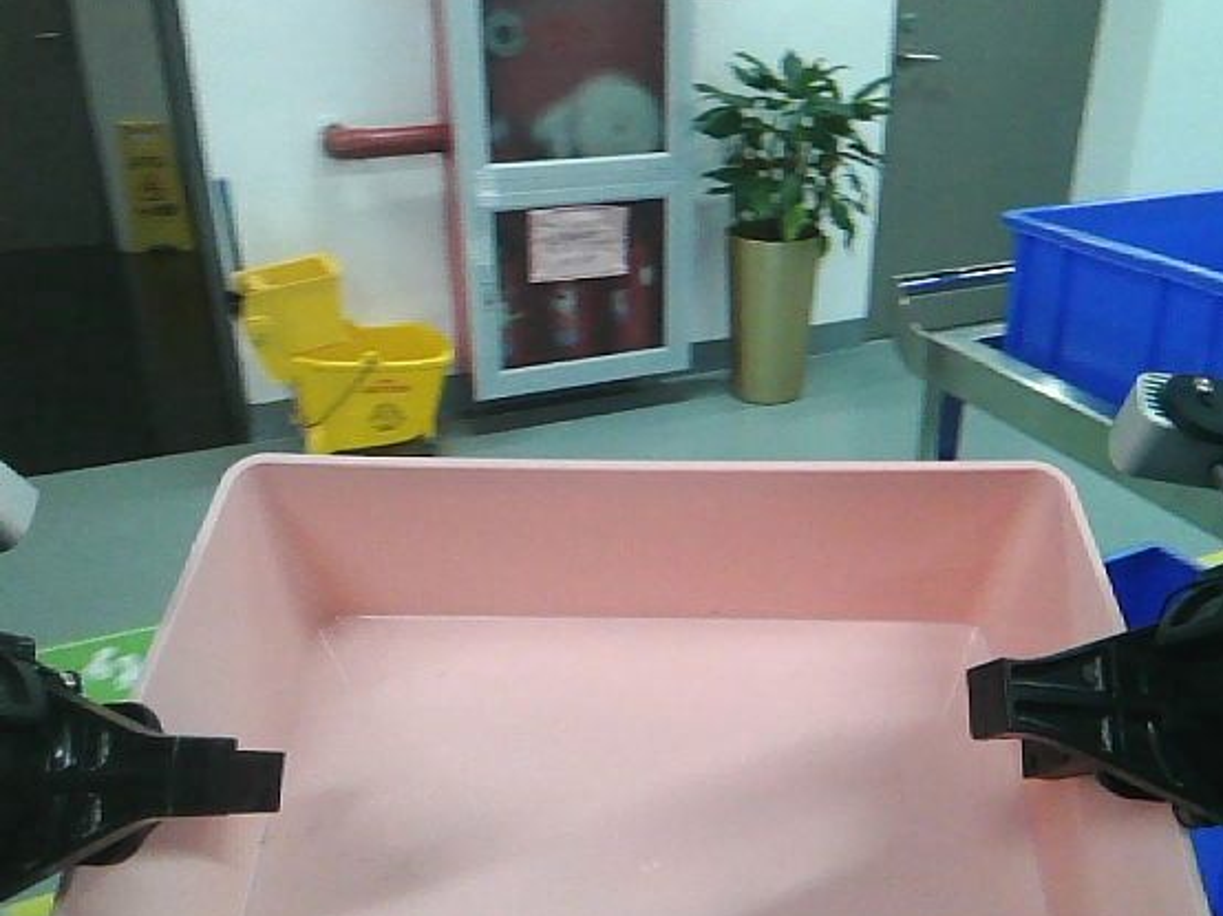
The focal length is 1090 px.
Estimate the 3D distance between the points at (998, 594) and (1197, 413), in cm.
17.9
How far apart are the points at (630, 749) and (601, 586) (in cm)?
7.1
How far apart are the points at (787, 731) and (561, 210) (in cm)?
280.6
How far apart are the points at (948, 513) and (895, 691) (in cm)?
8.4
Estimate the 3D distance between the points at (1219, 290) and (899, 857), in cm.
80.6
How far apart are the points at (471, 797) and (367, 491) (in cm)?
12.8
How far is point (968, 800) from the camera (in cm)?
43.8
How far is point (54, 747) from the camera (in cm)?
29.9
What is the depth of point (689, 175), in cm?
321.5
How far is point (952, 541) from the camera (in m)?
0.450
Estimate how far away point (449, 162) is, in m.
3.027
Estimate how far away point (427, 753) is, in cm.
44.4
